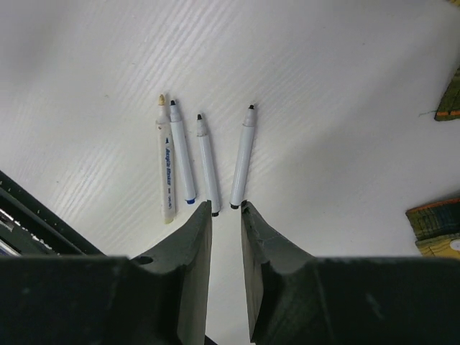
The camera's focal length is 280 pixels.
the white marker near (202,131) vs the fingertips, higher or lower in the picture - higher
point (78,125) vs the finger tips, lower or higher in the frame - higher
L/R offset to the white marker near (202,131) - left by 0.7 inches
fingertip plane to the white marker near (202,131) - 3.0 inches
